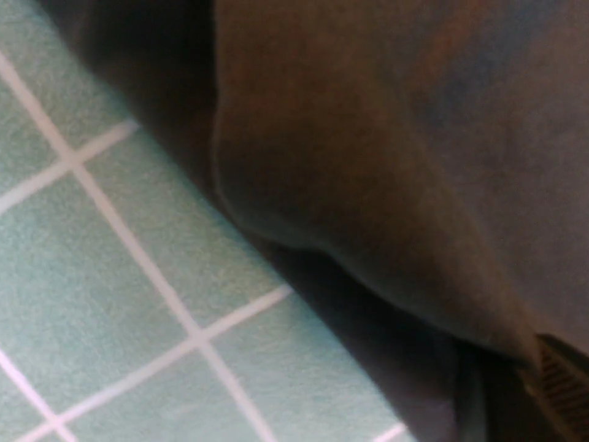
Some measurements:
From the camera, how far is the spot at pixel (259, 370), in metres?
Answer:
~0.138 m
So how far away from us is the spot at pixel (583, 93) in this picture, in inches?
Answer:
~5.0 in
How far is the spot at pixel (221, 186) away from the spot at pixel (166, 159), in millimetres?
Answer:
~16 mm
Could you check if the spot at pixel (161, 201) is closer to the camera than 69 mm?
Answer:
No
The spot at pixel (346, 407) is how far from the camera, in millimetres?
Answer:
~141 mm
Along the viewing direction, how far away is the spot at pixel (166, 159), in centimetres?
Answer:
~12.5 cm
